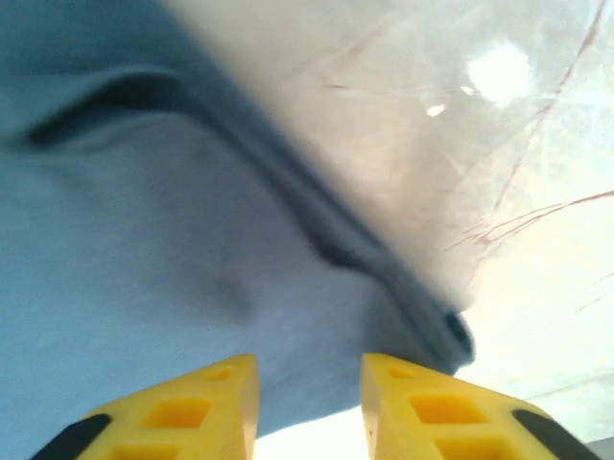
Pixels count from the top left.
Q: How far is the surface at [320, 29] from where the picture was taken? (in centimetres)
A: 6.1 centimetres
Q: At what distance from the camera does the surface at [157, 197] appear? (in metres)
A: 0.076 metres
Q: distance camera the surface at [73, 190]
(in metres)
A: 0.073 metres
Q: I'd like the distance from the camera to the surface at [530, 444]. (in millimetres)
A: 54 millimetres
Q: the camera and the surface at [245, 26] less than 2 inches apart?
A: no
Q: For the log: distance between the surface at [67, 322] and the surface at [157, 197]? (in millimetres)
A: 54 millimetres
